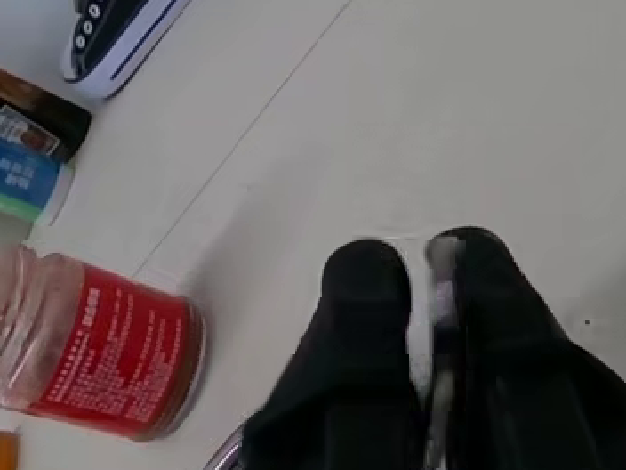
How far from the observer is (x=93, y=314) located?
0.252 m

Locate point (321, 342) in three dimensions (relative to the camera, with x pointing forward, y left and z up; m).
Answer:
(0.074, -0.001, -0.011)

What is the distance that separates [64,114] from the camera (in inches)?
26.22

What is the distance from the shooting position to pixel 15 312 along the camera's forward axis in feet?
0.794

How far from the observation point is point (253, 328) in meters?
0.261

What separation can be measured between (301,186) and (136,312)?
0.077 m

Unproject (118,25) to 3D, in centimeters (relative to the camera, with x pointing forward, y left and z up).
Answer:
(56.7, 15.6, 16.8)

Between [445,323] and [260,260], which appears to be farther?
[260,260]

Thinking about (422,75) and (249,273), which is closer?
(422,75)

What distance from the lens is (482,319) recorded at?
7.3 cm

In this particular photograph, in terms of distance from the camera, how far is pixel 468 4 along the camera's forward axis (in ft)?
0.753

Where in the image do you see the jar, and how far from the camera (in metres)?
[77, 346], 0.247 metres

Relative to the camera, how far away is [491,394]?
0.066 metres

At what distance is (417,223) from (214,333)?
113 mm

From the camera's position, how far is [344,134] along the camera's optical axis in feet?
0.860

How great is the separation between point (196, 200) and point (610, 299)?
25.1cm

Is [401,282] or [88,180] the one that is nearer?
[401,282]
